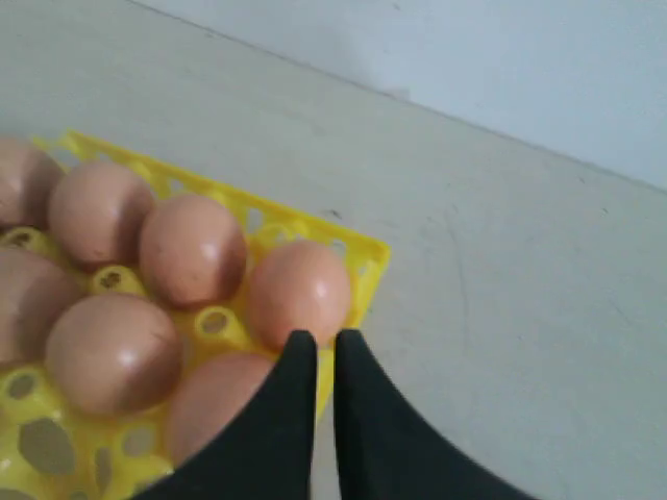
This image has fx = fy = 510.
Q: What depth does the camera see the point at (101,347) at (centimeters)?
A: 16.6 cm.
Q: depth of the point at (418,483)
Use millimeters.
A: 64 mm.
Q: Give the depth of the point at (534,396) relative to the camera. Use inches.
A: 9.3 in.
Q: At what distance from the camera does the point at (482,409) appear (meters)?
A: 0.232 m.
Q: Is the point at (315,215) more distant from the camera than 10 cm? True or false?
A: True.
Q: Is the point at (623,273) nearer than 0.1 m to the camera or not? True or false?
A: False.
